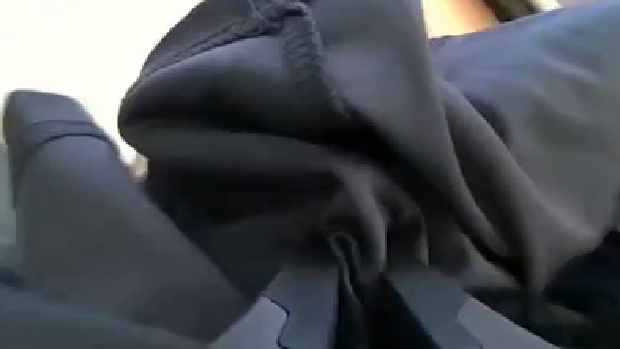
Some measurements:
Input: What depth does the camera see the black garment at [344, 221] at in inches? Reply in plain English.
Output: The black garment at [344, 221] sits about 3.9 inches away.
Input: which of the spot at [191, 161] and the spot at [601, 67] does the camera see from farther away
Reply in plain English.
Output: It would be the spot at [601, 67].
Input: Work out how far the spot at [463, 114] is from the camera's viewpoint. (in inches) Reply in plain English.
Output: I'd say 4.3 inches.
